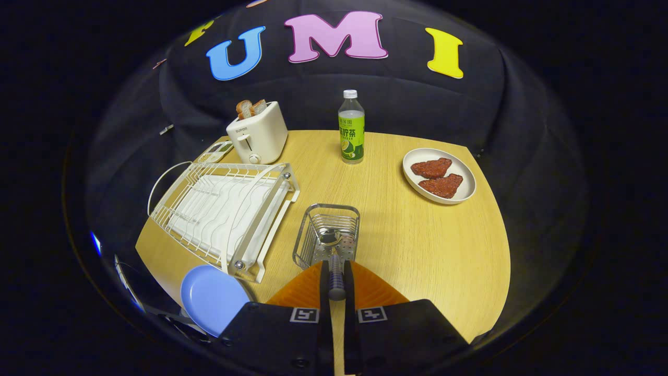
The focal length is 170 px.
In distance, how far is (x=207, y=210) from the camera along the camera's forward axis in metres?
0.344

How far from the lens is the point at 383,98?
1.635 feet

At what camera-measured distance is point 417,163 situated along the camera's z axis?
403 mm

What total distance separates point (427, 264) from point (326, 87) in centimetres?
64.9

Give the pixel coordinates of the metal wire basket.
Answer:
(312,246)

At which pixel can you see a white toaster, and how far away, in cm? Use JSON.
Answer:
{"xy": [257, 134], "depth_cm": 37.7}

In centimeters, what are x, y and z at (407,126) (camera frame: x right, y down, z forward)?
(26.6, -30.5, 57.9)

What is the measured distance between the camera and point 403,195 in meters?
0.352

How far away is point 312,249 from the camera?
0.839 feet

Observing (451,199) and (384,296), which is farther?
(451,199)

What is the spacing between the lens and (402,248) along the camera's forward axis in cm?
26.9

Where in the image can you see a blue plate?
(211,297)

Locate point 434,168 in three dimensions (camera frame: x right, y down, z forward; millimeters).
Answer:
(244, -77, 382)

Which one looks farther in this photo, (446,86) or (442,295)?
(446,86)

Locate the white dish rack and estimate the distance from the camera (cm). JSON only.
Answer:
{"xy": [224, 213], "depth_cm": 33.4}

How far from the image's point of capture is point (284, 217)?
33.6cm

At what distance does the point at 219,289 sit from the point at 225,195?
0.883 ft

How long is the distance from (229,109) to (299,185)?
61.8 centimetres

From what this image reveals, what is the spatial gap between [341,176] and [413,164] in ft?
0.615

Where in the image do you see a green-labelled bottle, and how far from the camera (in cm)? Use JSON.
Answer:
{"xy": [350, 128], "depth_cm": 35.0}

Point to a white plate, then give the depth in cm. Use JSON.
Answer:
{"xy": [459, 196], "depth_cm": 32.4}

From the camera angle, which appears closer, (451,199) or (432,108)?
(451,199)

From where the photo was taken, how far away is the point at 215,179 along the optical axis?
419 millimetres
